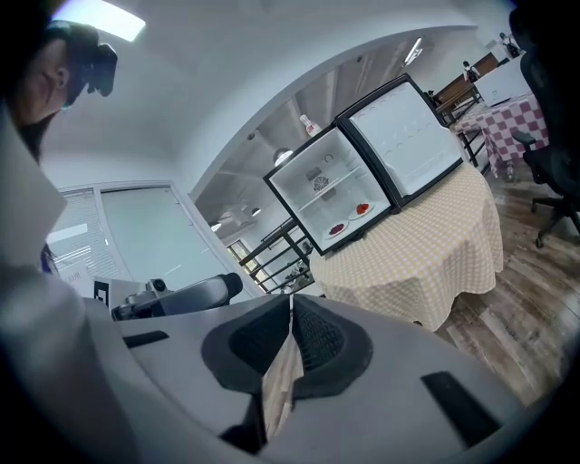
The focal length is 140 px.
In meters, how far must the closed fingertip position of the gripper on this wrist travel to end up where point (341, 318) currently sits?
0.053

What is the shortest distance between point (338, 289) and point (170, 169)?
227.6cm

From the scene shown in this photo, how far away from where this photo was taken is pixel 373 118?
37.7 cm

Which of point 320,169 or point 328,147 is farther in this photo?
point 320,169

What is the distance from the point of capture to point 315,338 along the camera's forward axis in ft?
0.242

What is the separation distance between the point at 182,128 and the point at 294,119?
296.4 centimetres

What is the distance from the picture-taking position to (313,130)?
624mm

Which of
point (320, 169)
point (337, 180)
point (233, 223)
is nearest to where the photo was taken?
point (337, 180)

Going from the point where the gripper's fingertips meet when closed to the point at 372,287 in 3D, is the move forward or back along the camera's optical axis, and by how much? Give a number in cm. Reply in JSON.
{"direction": "forward", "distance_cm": 22.7}

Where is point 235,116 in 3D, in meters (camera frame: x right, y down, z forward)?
(-0.625, -1.246, 1.173)

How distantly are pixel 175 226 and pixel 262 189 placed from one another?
3116 millimetres

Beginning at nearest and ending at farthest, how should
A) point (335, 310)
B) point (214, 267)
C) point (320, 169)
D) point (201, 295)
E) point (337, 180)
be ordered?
point (335, 310)
point (201, 295)
point (337, 180)
point (320, 169)
point (214, 267)

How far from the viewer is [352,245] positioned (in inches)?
23.22

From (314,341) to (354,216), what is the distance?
2.149 feet

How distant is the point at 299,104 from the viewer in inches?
107.22

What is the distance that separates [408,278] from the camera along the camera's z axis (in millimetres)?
271

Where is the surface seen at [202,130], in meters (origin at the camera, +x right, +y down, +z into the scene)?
(-1.090, -1.220, 1.260)

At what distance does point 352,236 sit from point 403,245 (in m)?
0.241

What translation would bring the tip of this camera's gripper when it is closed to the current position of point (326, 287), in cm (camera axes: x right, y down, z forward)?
(14.2, 17.4, 40.3)

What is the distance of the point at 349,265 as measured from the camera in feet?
1.589

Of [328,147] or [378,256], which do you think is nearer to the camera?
[378,256]

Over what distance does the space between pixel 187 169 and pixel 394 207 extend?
2.101m

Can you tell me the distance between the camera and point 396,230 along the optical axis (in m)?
0.425

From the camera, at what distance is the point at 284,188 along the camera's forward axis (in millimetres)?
662

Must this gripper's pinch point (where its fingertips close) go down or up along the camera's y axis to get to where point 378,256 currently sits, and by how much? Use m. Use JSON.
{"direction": "down", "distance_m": 0.033}

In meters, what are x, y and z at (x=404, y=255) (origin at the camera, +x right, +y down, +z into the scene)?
(0.312, 0.069, 0.316)

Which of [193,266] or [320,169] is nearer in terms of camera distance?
[320,169]
